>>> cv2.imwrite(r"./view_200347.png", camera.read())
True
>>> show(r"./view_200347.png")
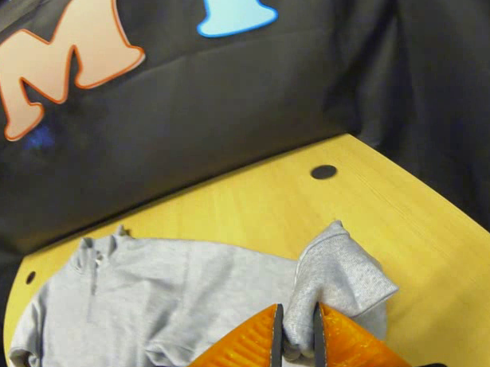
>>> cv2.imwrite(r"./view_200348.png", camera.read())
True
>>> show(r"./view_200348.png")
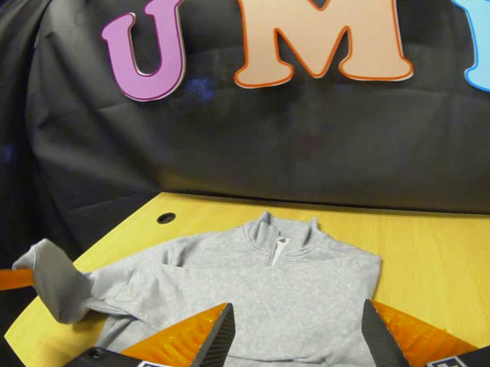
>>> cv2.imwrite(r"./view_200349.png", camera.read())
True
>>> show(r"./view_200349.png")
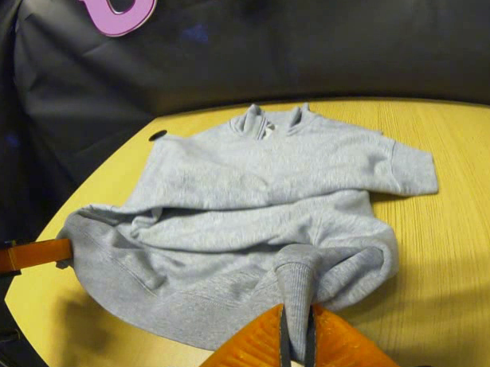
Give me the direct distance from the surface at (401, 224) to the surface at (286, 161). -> around 17.5cm
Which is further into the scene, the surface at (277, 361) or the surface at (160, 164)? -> the surface at (160, 164)
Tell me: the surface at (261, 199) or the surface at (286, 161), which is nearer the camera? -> the surface at (261, 199)
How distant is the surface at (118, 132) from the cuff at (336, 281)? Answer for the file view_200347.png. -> around 55.1cm
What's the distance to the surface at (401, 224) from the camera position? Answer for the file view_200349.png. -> around 22.7cm
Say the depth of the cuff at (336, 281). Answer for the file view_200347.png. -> around 13.9cm
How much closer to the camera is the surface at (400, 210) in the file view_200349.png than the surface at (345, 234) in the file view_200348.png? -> 27.6cm
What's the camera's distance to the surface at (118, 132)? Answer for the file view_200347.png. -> around 52.1cm
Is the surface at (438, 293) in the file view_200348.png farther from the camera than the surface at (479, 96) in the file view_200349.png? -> nope
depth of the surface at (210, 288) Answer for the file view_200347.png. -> around 34.0cm
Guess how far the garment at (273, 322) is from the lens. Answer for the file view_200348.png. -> around 32.4cm
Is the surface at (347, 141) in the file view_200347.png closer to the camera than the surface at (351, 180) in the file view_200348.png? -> nope
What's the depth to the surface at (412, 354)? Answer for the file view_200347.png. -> around 17.3cm
